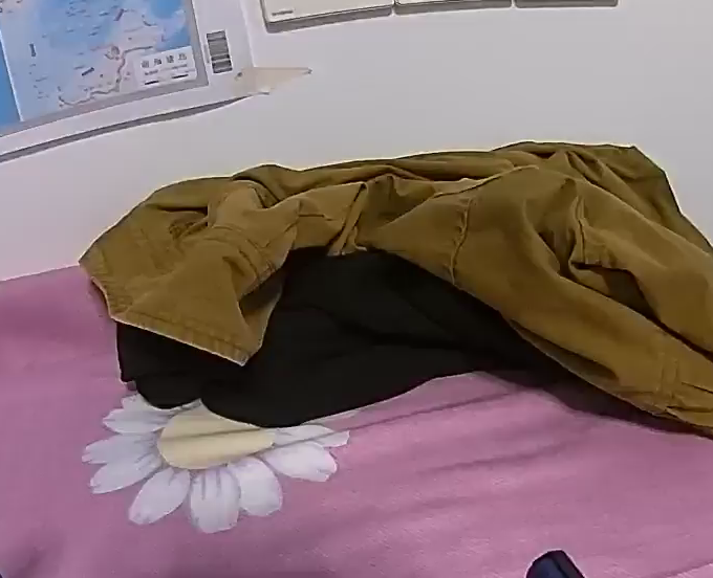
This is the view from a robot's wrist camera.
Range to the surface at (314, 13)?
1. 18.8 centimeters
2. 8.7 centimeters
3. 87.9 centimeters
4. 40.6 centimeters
4. 40.6 centimeters

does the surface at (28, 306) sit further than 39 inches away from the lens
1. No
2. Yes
1. No

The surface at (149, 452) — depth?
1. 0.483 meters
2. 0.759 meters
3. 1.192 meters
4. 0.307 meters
4. 0.307 meters

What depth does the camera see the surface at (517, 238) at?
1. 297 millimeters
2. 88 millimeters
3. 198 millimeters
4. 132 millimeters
1. 297 millimeters

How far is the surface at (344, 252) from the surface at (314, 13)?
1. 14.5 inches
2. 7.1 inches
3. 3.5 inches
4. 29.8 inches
2. 7.1 inches

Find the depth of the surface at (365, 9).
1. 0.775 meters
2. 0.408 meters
2. 0.408 meters

